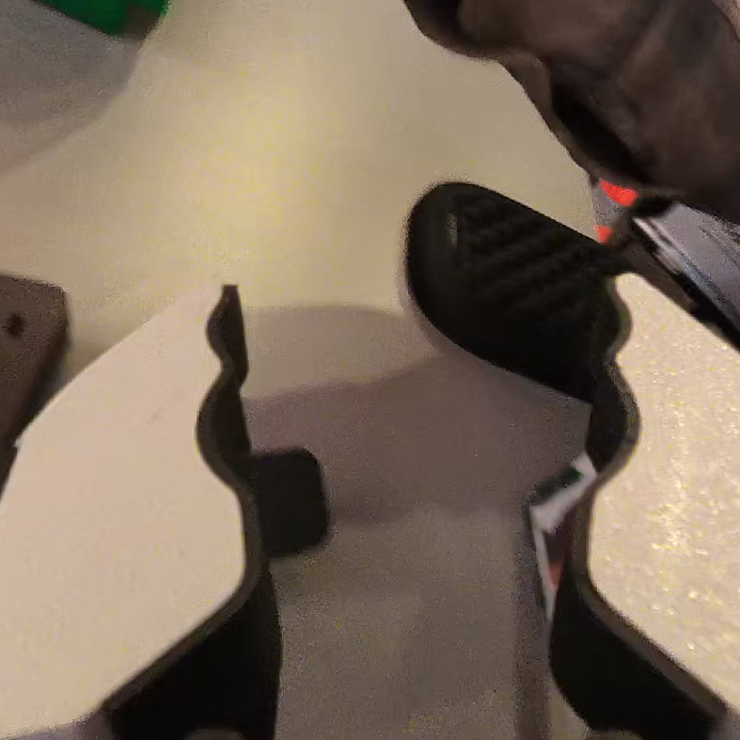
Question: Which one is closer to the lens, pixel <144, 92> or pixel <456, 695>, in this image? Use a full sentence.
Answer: Looking at pixel <144, 92> and pixel <456, 695>, what sits nearer the lens is pixel <456, 695>.

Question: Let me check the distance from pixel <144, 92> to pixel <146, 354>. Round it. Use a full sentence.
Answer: distance from pixel <144, 92> to pixel <146, 354> is roughly 13in

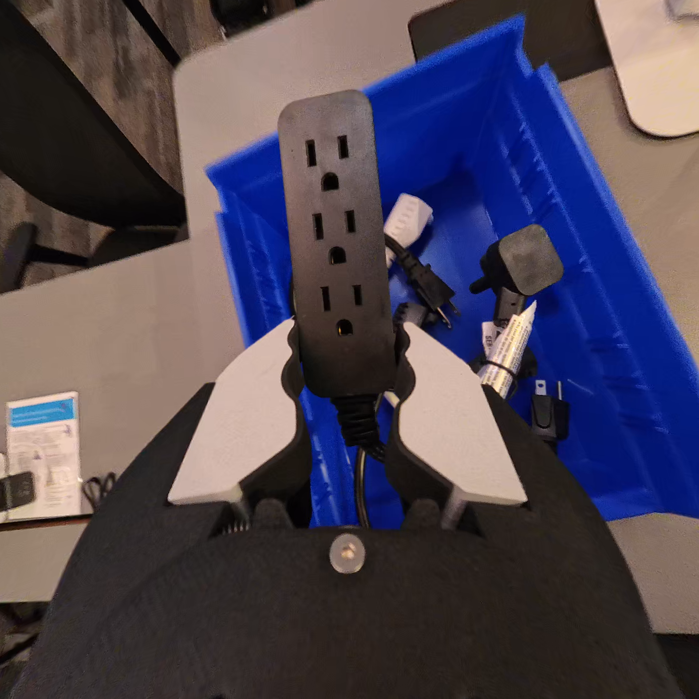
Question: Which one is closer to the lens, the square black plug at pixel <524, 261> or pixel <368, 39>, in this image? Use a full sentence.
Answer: Looking at the square black plug at pixel <524, 261> and pixel <368, 39>, what sits nearer the lens is the square black plug at pixel <524, 261>.

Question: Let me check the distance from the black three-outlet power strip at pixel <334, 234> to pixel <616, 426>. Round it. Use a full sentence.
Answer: distance from the black three-outlet power strip at pixel <334, 234> to pixel <616, 426> is roughly 8in

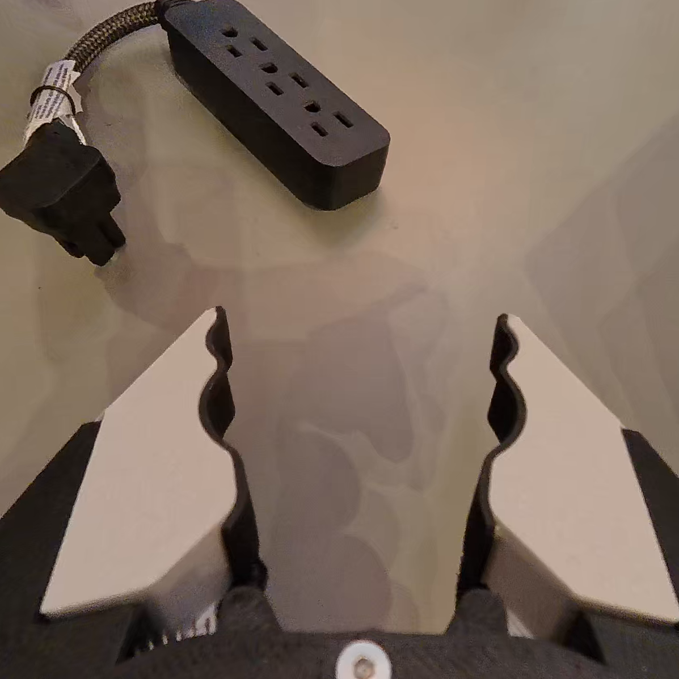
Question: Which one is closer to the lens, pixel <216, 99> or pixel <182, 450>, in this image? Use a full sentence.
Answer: Looking at pixel <216, 99> and pixel <182, 450>, what sits nearer the lens is pixel <182, 450>.

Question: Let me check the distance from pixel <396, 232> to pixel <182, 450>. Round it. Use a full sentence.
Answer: distance from pixel <396, 232> to pixel <182, 450> is roughly 6in

